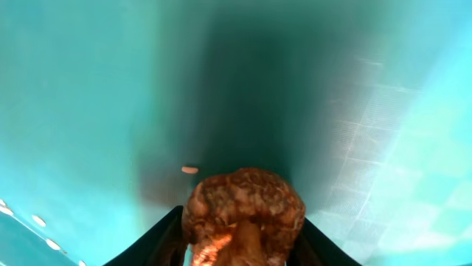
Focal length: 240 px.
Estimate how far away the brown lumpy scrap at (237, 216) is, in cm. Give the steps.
Physical span ≈ 3.9 cm
Edges: (183, 216), (304, 216)
Span in the image = 304 - 183 = 121 px
Distance from the camera = focal length · physical span / span in the image = 240 · 3.9 / 121 = 7.7 cm
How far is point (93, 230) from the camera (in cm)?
11.9
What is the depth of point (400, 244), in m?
0.094
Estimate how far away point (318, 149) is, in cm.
8.0
